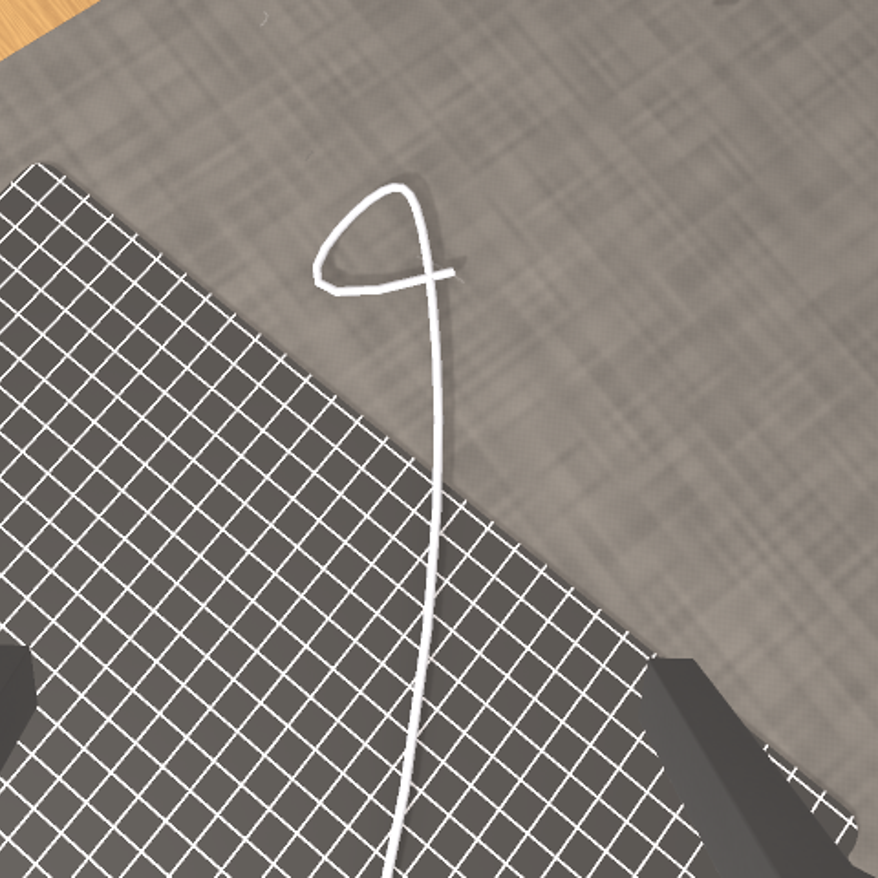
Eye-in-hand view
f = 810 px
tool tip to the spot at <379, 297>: 7.3 inches
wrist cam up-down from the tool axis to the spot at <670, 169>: 3.1 inches up
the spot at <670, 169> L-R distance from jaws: 4.9 inches right
